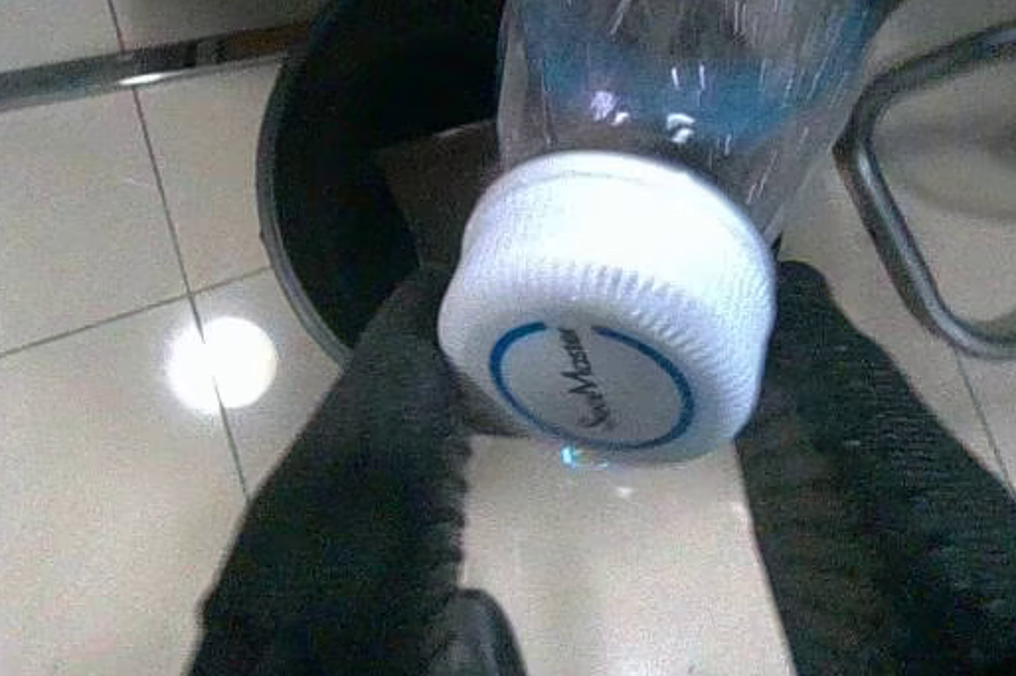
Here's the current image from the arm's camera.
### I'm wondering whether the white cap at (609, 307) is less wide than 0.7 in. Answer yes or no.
no

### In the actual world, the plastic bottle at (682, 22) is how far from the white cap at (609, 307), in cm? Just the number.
4.1

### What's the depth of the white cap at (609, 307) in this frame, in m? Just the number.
0.064

